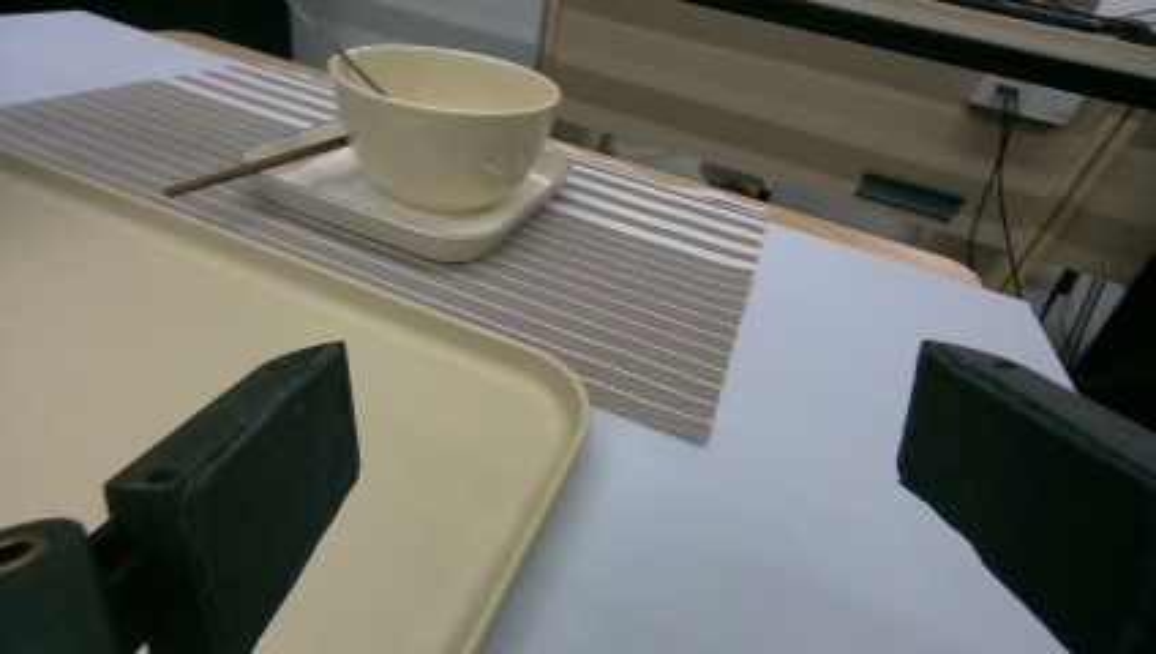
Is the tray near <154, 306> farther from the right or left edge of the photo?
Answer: Right
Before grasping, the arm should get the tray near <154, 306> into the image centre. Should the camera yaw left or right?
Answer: Left
